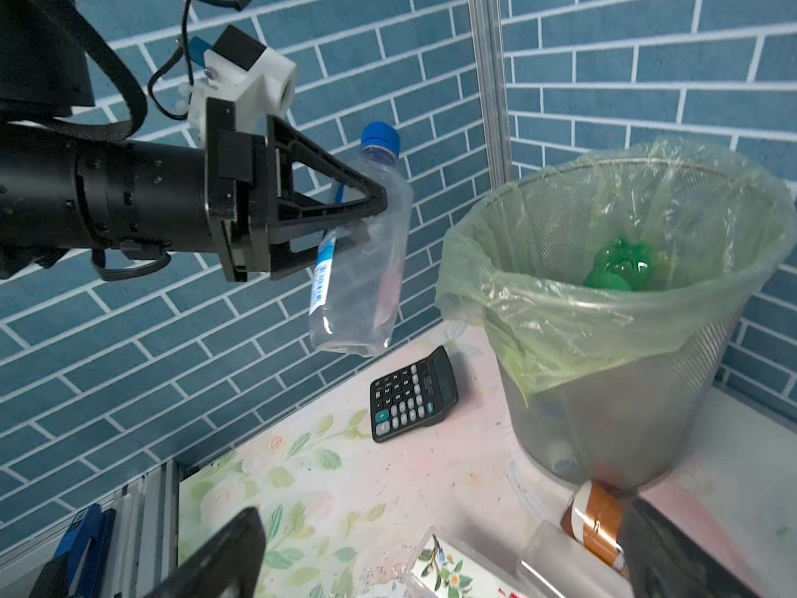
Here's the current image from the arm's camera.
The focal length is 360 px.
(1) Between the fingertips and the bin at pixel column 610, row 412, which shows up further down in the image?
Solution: The fingertips.
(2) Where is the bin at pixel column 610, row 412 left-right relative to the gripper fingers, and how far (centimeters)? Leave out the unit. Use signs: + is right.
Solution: 15.7
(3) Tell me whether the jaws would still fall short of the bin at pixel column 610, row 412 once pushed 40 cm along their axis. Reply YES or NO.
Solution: NO.
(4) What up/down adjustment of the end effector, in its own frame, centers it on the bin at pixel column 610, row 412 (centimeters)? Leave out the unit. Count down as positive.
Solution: 13.2
